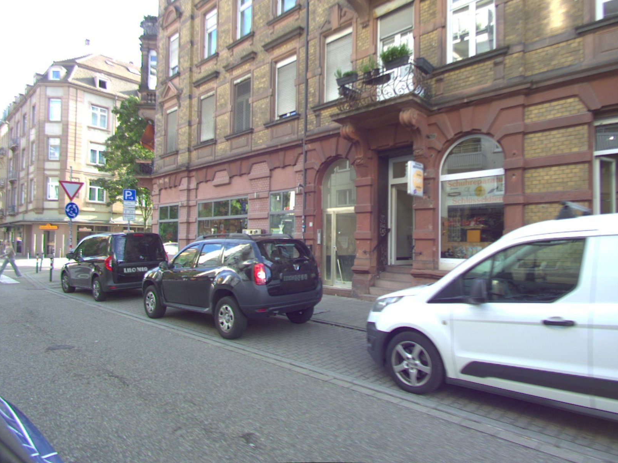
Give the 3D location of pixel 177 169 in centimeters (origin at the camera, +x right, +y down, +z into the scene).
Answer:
(-582, -266, 1734)

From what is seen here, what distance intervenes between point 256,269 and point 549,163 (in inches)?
230

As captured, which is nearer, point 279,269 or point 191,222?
point 279,269

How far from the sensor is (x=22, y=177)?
40.8 meters

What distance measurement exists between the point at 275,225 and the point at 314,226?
6.41 ft

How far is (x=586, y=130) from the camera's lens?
6.79 meters

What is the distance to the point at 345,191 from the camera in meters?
12.4

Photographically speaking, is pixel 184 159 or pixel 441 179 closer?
pixel 441 179

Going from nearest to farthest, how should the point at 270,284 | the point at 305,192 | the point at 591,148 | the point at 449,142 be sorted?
the point at 270,284 < the point at 591,148 < the point at 449,142 < the point at 305,192

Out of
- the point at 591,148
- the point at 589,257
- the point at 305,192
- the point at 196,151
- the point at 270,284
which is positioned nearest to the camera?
the point at 589,257

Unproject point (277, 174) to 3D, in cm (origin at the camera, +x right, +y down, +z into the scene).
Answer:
(-105, -183, 1281)

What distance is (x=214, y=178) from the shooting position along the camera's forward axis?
15337 millimetres

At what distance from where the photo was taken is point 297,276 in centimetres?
631

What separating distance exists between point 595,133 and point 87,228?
45.4 m

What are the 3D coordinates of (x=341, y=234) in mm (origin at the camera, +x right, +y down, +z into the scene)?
(931, 84, 11106)

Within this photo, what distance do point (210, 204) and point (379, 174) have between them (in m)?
7.97

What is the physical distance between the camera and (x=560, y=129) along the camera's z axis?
7.11 meters

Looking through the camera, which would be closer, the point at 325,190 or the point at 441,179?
the point at 441,179

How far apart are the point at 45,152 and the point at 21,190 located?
8674 millimetres

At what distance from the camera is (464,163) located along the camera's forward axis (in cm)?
1311

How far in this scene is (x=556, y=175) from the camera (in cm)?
708

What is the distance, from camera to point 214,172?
1530cm

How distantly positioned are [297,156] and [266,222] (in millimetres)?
2462
